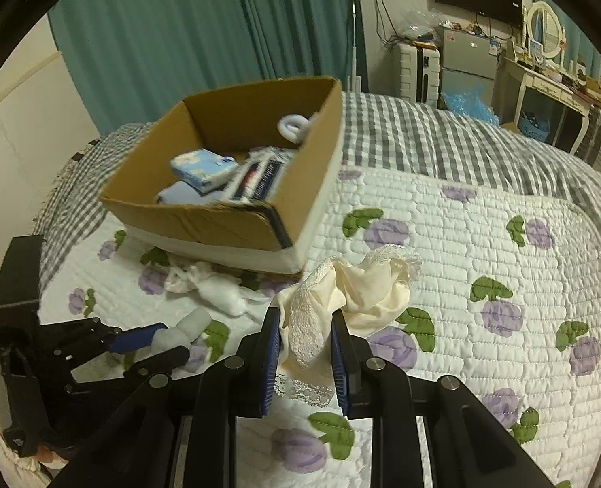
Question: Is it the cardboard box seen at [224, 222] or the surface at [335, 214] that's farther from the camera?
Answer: The surface at [335, 214]

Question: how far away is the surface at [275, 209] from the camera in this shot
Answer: 14.3 centimeters

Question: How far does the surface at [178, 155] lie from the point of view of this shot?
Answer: 30.2 centimeters

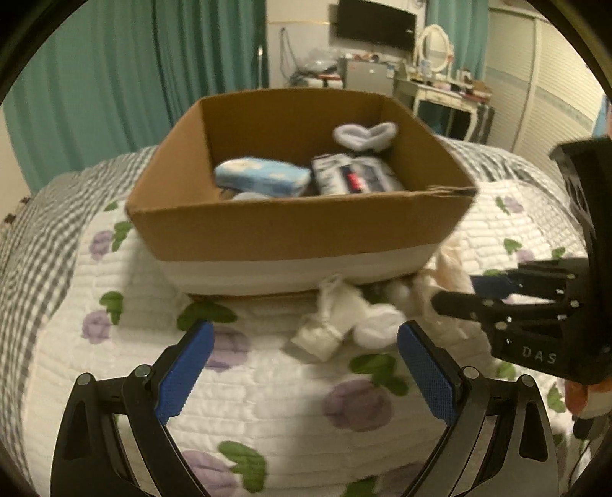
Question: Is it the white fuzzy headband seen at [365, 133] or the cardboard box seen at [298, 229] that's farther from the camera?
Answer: The white fuzzy headband

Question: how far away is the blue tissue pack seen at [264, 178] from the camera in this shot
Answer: 17.6 centimeters

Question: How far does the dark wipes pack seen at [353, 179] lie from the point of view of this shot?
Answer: 19.2 centimeters

